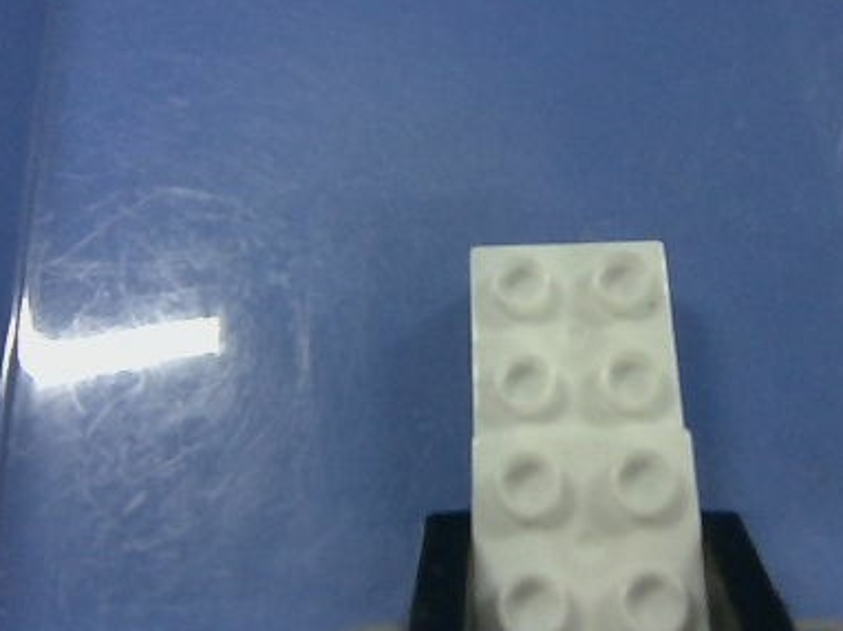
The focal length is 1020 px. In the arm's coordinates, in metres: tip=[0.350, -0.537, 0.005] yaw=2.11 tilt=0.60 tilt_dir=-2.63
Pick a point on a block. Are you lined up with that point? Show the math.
Block: at (588, 565)
Where the gripper would land if lowered vertically: (585, 584)
Error right in the image ~ -0.001 m
Error up in the image ~ 0.000 m
Image right, in the arm's axes = (cos(yaw), sin(yaw)) = (cos(2.11), sin(2.11)) = (-0.513, 0.858)
Image up, in the arm's axes = (-sin(yaw), cos(yaw)) = (-0.858, -0.513)
Move = error right * image right + error up * image up = -0.001 * (-0.513, 0.858) + 0.000 * (-0.858, -0.513) = (0.001, -0.001) m
New position = tip + move = (0.350, -0.537) + (0.001, -0.001) = (0.351, -0.538) m
Length of the move = sqrt(0.001**2 + (-0.001)**2) = 0.001 m
Lined up (within 0.02 m)? 0.001 < 0.02, so yes
